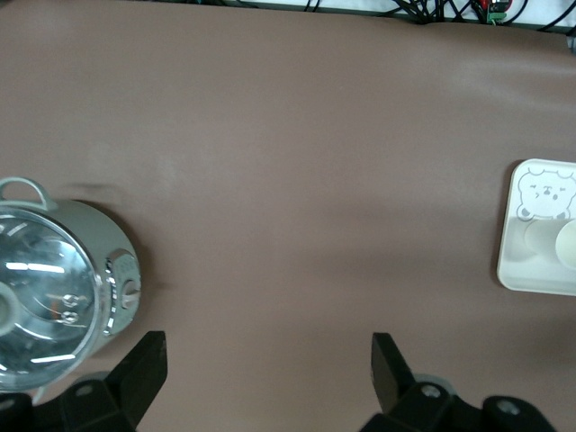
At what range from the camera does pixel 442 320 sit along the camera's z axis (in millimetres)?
599

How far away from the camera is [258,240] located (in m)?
0.579

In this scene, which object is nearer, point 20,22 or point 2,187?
point 2,187

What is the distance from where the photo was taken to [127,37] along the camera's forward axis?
1.794 feet

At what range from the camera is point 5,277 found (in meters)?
0.495

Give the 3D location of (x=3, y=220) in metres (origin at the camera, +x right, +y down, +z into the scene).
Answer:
(-0.378, 0.000, 0.454)

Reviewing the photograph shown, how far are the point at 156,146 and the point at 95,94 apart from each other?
12.4cm

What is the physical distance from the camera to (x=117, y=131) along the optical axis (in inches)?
21.99

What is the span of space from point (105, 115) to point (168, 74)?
12.1cm

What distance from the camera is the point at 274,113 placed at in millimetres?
563

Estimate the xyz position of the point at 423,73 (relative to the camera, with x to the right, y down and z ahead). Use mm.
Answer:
(216, -238, 564)

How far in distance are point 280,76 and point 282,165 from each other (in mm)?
141

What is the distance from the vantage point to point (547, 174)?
578 mm

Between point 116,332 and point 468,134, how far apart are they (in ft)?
2.065

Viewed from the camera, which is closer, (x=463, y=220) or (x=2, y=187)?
(x=2, y=187)

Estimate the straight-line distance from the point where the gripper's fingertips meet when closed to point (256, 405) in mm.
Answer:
513

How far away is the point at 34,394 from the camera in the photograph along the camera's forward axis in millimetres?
584

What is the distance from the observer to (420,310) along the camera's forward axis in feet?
1.957

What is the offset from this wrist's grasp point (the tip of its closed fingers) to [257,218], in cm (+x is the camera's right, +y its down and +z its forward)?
(-4.4, -6.5, 41.2)

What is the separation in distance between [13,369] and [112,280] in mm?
183

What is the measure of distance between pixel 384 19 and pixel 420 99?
0.459ft

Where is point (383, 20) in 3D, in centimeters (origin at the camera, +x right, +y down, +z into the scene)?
(14.9, -32.0, 55.5)

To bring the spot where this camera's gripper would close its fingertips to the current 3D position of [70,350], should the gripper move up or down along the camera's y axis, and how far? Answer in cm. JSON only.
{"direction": "down", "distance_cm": 12.1}

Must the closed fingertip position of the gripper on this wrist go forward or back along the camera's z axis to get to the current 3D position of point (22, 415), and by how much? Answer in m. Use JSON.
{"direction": "back", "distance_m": 0.066}
